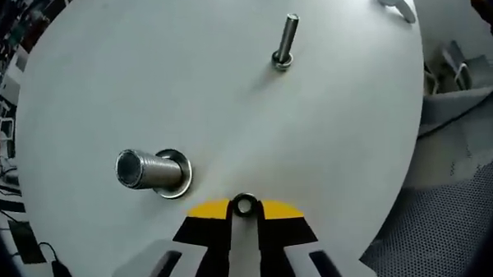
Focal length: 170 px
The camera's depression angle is 77 degrees.
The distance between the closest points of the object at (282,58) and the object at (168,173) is 4.3 in.
